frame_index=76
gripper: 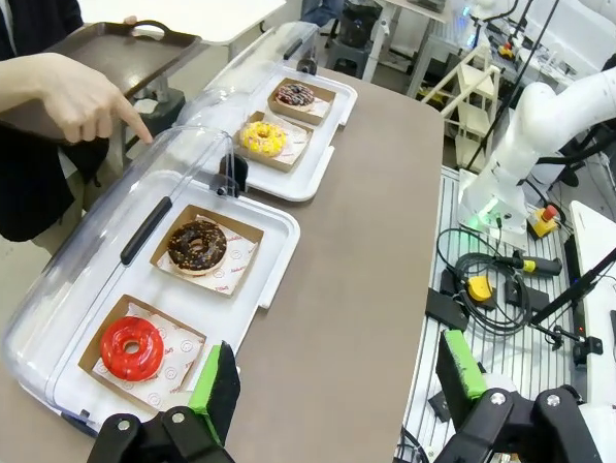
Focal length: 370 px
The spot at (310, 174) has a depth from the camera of 28.8 in.
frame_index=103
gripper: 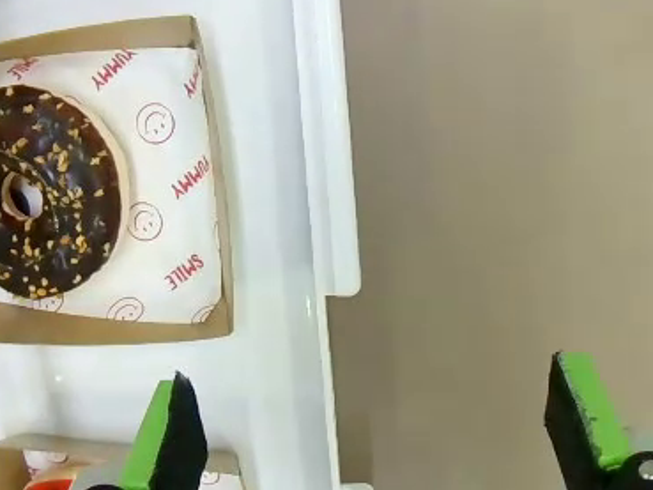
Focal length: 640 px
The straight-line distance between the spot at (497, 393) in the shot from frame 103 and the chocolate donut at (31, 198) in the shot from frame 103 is 9.2 in.
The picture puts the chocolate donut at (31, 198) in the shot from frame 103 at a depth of 10.1 in.
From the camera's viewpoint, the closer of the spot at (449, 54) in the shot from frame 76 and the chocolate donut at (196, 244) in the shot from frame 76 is the chocolate donut at (196, 244) in the shot from frame 76.
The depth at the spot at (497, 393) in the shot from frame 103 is 11.9 in.
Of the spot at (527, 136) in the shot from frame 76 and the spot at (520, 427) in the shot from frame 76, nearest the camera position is the spot at (520, 427) in the shot from frame 76.
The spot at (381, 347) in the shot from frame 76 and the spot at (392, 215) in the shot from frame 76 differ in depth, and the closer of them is the spot at (381, 347) in the shot from frame 76.
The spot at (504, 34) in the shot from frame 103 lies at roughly 10.2 in from the camera.
